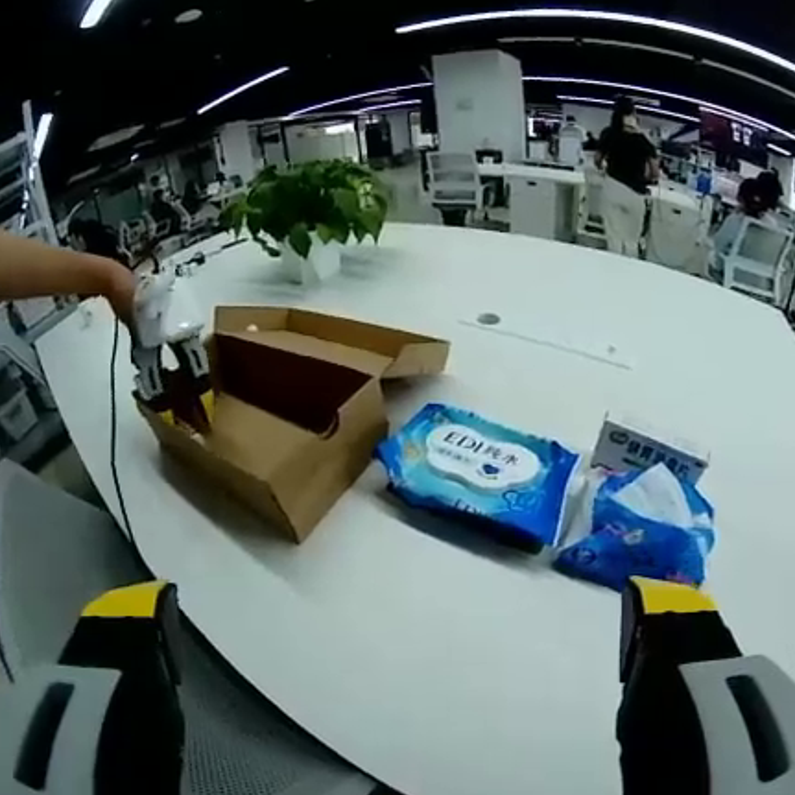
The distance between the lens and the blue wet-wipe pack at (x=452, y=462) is 34.0 cm.
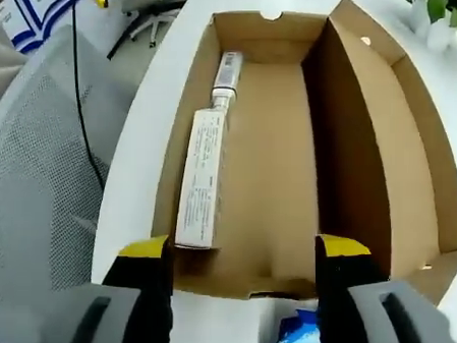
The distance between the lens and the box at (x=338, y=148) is 20.4 cm.
